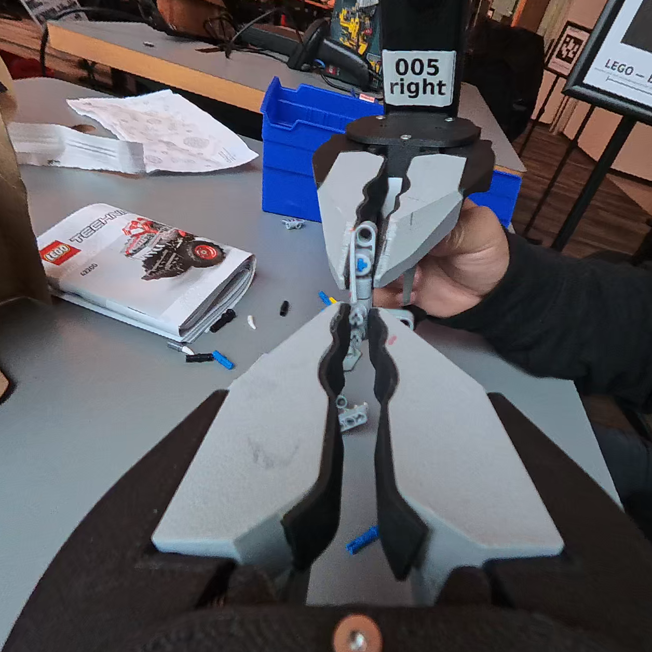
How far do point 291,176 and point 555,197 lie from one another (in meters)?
3.623

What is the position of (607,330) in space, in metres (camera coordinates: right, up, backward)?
(0.222, -0.004, -0.309)

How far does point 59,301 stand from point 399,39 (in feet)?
0.870

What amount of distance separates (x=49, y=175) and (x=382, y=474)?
19.50 inches

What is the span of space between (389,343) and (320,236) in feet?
1.216

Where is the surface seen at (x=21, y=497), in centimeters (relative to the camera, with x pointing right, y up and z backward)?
(-13.2, -7.6, -19.2)

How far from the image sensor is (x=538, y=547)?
59mm

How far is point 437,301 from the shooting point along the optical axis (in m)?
0.293

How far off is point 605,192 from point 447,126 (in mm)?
4728

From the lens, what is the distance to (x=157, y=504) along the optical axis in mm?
71

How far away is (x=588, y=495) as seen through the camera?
66 mm

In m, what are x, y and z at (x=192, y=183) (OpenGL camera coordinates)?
(-0.149, 0.161, -0.506)

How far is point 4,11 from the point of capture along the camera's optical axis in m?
3.140

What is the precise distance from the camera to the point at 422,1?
8.14 inches

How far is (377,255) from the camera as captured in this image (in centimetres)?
15.5

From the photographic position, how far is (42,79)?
27.17 inches

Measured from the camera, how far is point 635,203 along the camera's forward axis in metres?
3.919
